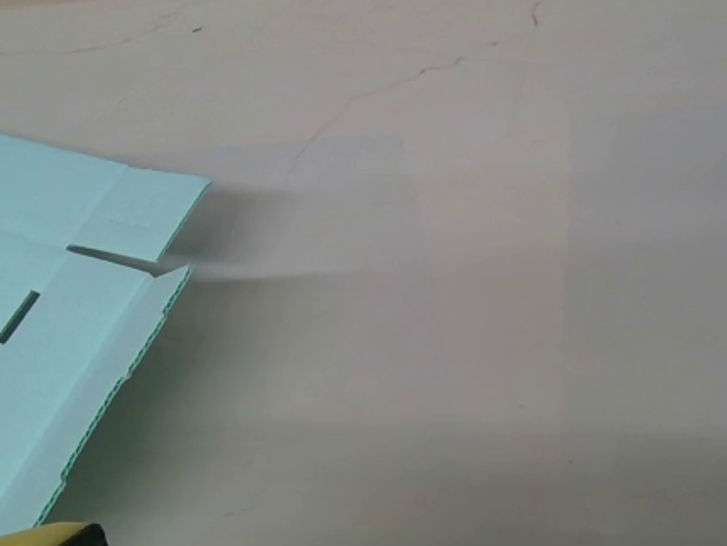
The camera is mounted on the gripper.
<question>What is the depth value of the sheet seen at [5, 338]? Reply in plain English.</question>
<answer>Looks like 22.6 centimeters.</answer>
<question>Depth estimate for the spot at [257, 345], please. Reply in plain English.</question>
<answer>I'd estimate 22.1 centimeters.</answer>
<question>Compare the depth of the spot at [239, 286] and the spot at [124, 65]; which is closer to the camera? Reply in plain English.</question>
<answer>The spot at [239, 286] is in front.</answer>
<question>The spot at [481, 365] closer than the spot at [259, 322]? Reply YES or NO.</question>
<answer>YES</answer>
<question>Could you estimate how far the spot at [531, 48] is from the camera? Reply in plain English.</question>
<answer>The camera is 31.5 centimeters from the spot at [531, 48].</answer>
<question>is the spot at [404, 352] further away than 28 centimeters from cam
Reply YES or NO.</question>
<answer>NO</answer>
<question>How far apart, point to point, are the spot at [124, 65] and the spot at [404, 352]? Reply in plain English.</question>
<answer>roughly 26.4 centimeters</answer>
